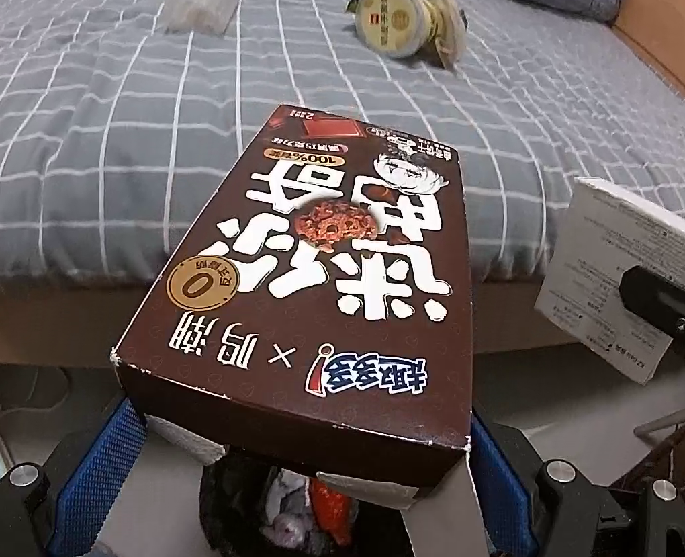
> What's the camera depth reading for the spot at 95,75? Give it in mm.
268 mm
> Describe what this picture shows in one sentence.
A gripper with blue-padded fingers holds a dark brown cookie box with Chinese writing above a dark bin, in front of a bed with a grey checked cover.
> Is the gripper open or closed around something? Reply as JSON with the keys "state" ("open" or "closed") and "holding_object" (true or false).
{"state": "closed", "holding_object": true}
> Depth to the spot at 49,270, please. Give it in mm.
233 mm
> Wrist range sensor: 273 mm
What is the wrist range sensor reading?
273 mm
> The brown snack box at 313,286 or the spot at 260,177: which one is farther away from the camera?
The spot at 260,177
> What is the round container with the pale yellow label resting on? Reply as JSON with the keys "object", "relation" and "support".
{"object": "round container with a pale yellow label", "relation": "on", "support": "bed"}
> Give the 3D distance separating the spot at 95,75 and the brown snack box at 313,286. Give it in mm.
302 mm
